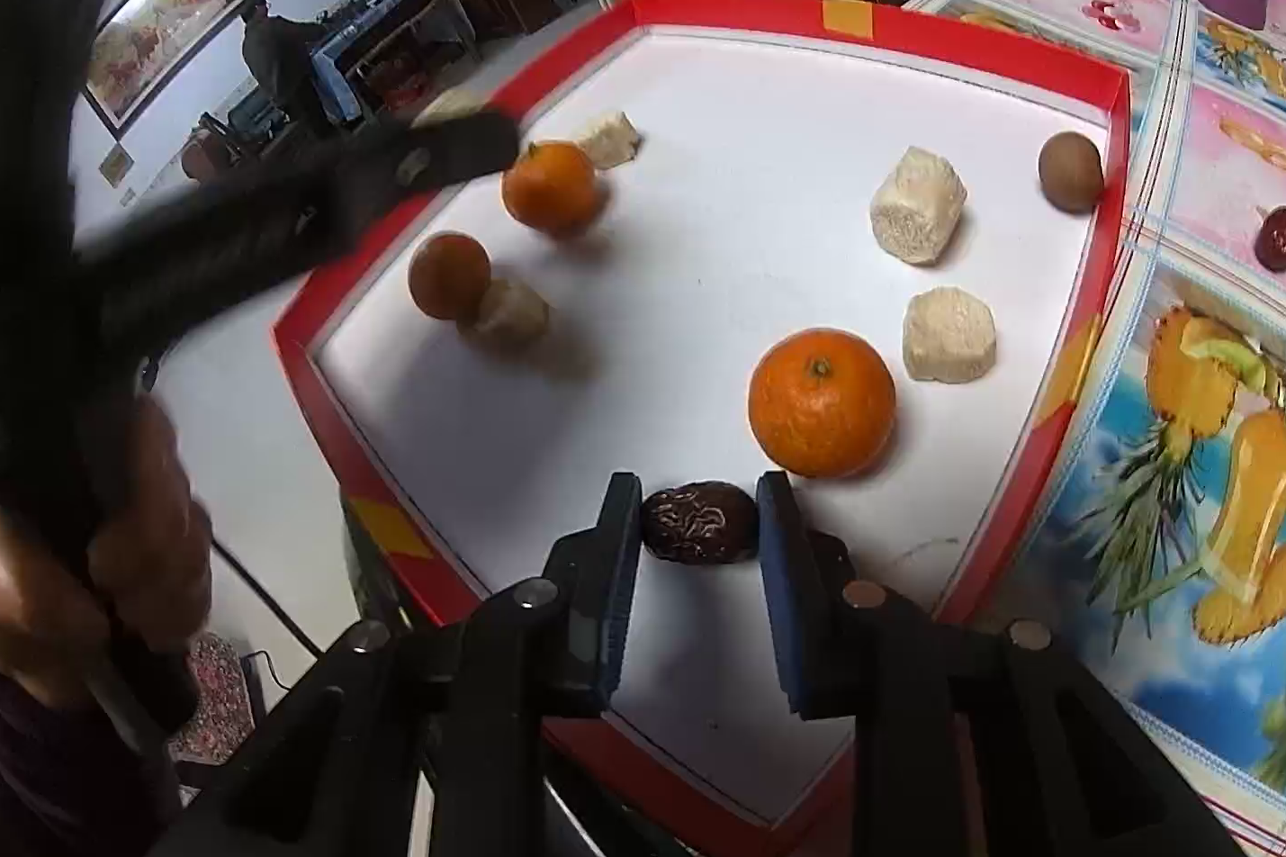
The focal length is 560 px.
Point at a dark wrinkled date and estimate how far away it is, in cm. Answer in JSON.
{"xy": [698, 520], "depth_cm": 11.6}
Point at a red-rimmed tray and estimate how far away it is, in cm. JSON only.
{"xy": [773, 110], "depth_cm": 21.1}
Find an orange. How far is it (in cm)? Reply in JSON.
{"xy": [823, 394], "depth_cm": 10.8}
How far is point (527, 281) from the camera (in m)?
0.194
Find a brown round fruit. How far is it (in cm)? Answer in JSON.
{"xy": [448, 276], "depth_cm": 17.4}
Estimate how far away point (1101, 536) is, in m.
0.101
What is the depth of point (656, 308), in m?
0.169
